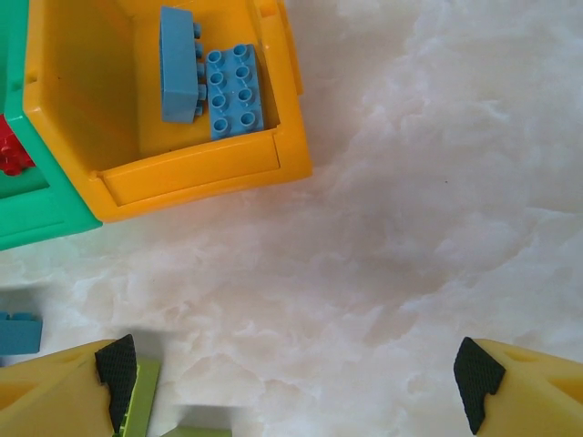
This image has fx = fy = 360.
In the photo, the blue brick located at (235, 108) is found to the left of the gripper.
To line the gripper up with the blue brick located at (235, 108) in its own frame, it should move 3.3 cm to the left and 4.1 cm up.
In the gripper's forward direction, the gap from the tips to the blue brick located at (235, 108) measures 14.9 cm.
